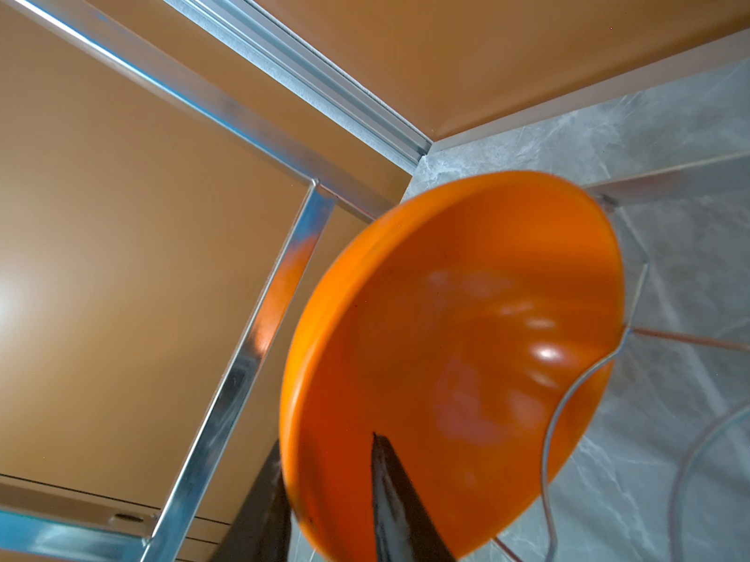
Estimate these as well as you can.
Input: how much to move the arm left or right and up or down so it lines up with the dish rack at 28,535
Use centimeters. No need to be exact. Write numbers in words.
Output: ten centimetres to the left and four centimetres down
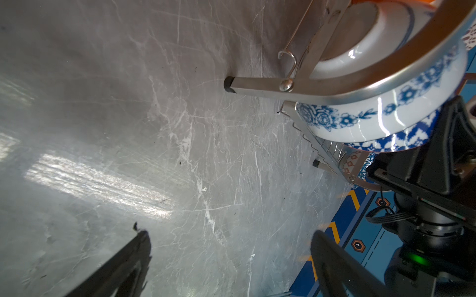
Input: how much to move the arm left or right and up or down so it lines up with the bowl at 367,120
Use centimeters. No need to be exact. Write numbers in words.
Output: ten centimetres to the right and five centimetres up
